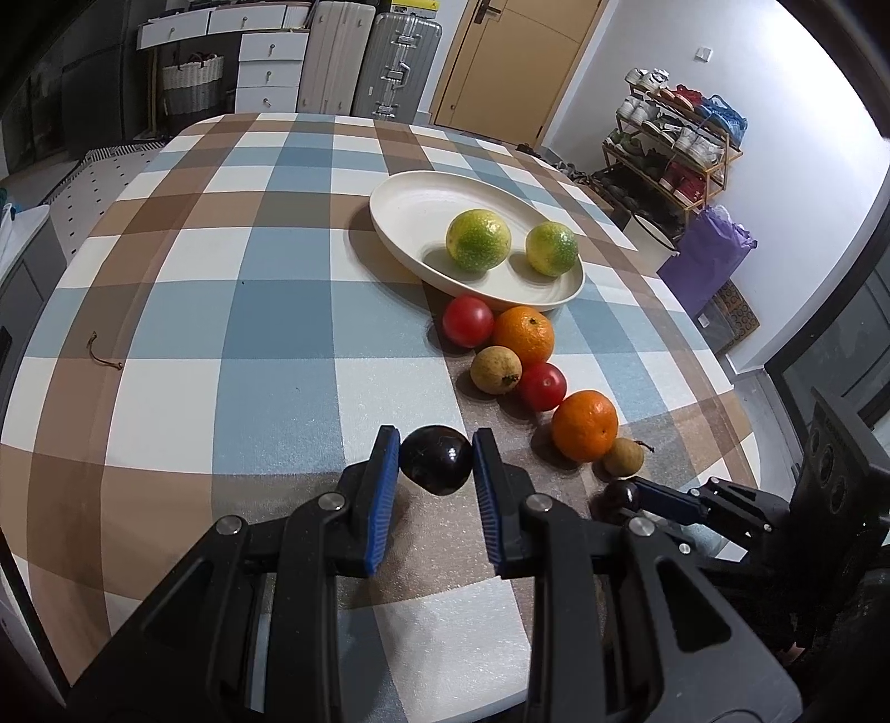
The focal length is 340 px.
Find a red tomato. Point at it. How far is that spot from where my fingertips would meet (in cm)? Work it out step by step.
Where the fingertips would meet: pixel (434, 438), depth ≈ 13.1 cm
Red tomato: pixel (468, 322), depth ≈ 24.7 cm
Ahead = object depth - fingertip depth = 24.7 - 13.1 = 11.6 cm
Right of the fingertips ≈ 2.4 cm
Down from the fingertips ≈ -5.4 cm
Distance = √(ahead² + right² + down²) = √(11.6² + 2.4² + (-5.4)²) = 13.0 cm
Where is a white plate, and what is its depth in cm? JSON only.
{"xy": [415, 207], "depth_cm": 37.3}
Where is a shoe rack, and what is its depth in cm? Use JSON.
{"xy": [681, 116], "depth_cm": 125.3}
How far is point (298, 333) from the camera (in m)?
0.231
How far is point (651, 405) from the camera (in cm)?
29.9
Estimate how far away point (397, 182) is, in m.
0.359
